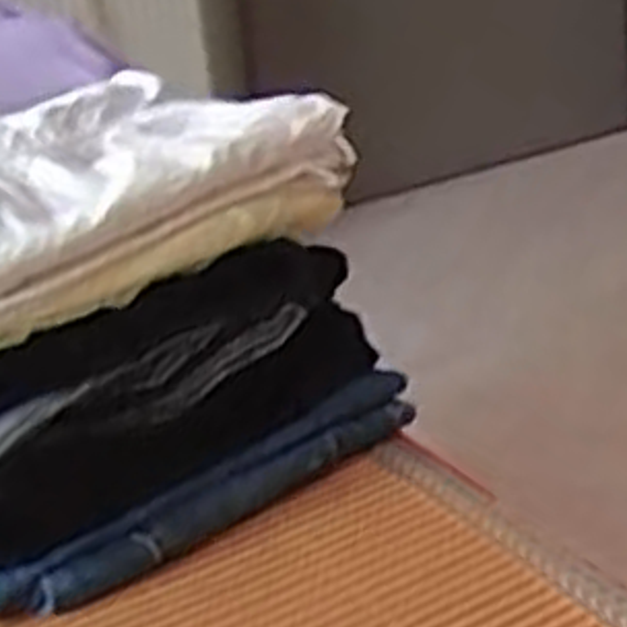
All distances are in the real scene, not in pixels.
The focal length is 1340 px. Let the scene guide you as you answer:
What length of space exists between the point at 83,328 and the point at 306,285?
13.6 centimetres

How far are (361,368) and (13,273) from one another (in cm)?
23.5

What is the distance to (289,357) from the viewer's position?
0.768 metres

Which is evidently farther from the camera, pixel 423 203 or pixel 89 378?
pixel 423 203

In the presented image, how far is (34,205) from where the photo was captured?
2.249ft

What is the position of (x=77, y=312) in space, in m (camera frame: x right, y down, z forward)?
(-0.121, -0.001, 0.693)

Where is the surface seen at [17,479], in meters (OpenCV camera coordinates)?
(-0.148, 0.083, 0.680)

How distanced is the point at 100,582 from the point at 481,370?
146.1 cm

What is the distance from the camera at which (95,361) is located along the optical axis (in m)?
0.704

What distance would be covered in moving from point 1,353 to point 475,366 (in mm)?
1502

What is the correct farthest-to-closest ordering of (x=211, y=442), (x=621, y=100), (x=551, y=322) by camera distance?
1. (x=621, y=100)
2. (x=551, y=322)
3. (x=211, y=442)

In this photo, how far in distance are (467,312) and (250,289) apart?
58.33 inches

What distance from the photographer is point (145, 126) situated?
30.81 inches

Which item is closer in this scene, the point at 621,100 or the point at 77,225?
the point at 77,225

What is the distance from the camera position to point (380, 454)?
0.801 meters

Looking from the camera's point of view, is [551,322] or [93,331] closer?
[93,331]

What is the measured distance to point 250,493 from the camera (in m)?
0.754

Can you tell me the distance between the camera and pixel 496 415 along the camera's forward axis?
2.078m

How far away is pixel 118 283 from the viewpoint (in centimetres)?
69.9

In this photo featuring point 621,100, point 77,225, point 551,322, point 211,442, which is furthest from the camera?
point 621,100

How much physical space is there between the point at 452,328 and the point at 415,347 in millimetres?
81

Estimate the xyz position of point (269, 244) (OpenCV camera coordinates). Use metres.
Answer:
(-0.025, -0.039, 0.749)

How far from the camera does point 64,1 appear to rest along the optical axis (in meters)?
1.855
